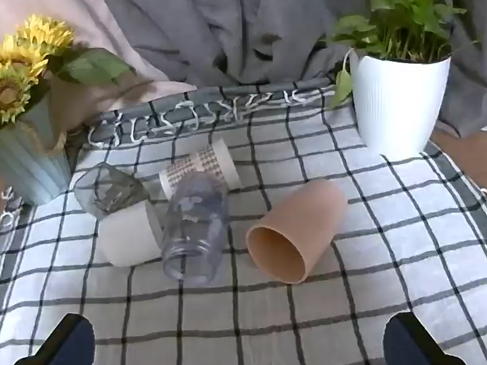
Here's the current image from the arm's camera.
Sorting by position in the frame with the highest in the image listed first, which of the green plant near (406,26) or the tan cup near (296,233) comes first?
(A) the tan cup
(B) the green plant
B
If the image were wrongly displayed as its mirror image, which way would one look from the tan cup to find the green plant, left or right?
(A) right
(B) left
B
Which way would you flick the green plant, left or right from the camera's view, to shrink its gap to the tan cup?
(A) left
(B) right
A
